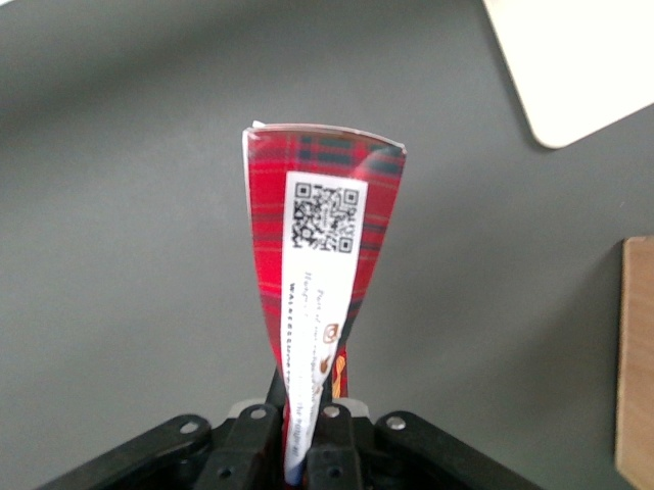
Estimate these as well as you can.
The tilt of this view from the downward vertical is 8°.
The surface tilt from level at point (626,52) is 2°.
